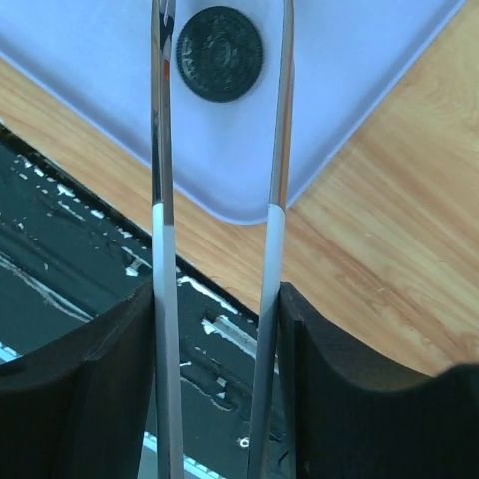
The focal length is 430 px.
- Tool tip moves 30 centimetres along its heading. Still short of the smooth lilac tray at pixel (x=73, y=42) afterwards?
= no
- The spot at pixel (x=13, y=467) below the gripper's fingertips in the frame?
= yes
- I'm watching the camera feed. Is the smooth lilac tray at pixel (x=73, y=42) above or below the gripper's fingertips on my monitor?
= above
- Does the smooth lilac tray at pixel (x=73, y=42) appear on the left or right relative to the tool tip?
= left
